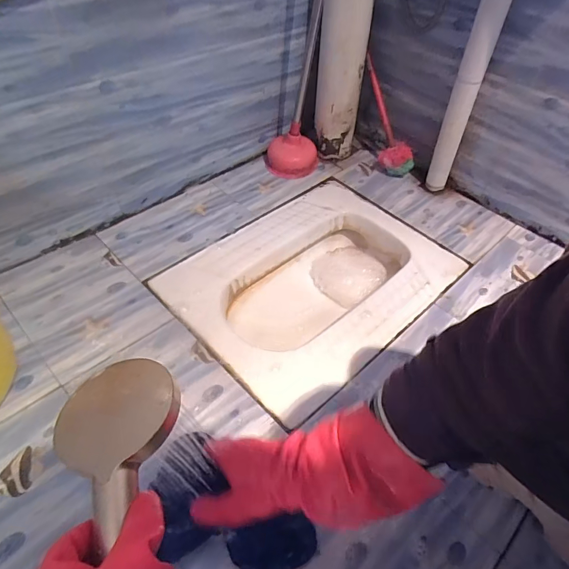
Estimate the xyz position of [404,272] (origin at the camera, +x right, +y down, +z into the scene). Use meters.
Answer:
(0.256, -0.025, 0.844)

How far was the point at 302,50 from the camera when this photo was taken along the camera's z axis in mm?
1008

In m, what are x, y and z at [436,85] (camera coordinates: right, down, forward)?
(0.361, -0.470, 0.946)

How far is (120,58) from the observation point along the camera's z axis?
29.22 inches

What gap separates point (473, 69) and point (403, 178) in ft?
0.98

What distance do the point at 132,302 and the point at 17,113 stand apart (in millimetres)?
351

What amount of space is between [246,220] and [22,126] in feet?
1.44

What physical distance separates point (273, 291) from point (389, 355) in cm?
32.0

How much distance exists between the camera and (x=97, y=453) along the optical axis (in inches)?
12.84

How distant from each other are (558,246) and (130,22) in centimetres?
97.4

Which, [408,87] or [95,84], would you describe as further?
[408,87]

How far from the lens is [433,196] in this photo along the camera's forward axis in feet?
3.31

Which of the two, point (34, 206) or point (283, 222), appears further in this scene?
point (283, 222)

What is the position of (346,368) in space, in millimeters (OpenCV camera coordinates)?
(108, 144, 686)

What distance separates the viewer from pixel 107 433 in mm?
338

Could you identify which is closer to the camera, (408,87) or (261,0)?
(261,0)

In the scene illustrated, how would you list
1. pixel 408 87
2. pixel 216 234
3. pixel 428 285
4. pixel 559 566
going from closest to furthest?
1. pixel 559 566
2. pixel 428 285
3. pixel 216 234
4. pixel 408 87

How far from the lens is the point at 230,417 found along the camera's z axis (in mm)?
623

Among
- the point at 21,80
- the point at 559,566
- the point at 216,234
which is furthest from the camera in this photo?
the point at 216,234

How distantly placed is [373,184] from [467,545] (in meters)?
0.80

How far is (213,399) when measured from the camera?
2.107 ft

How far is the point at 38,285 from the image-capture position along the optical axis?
78.8cm

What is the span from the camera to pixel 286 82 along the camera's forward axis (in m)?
1.03
